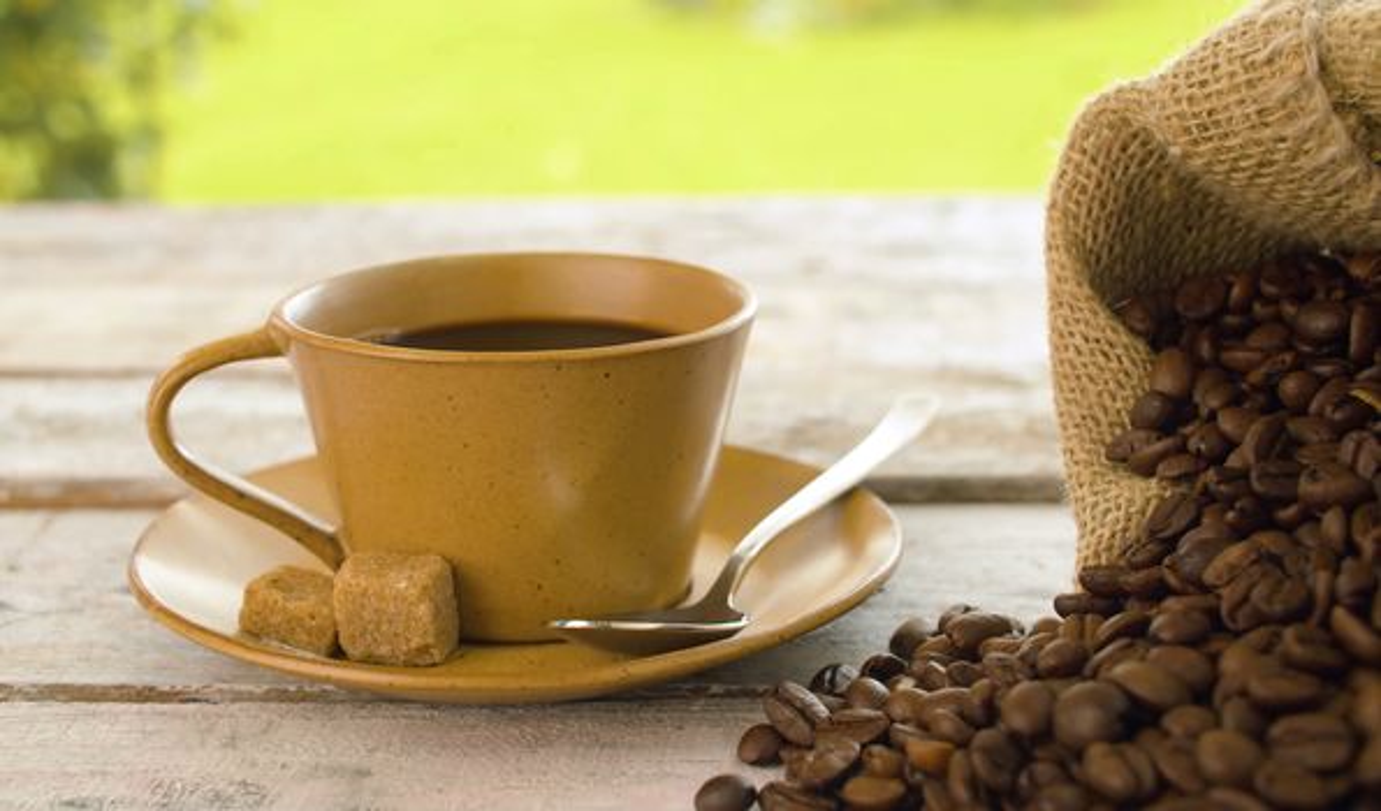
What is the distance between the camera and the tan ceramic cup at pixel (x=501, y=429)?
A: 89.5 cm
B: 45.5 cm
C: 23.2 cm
B
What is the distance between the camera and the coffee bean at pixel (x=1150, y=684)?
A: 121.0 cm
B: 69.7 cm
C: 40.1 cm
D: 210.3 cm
C
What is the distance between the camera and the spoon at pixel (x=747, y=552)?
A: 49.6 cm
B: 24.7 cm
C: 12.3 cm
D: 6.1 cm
A
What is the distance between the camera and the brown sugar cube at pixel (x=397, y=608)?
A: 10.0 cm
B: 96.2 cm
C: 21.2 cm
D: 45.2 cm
D
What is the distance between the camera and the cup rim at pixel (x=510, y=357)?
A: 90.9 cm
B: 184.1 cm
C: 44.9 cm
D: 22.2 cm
C
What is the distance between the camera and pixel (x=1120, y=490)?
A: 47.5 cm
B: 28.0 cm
A
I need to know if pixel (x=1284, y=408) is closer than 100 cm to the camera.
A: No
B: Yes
B
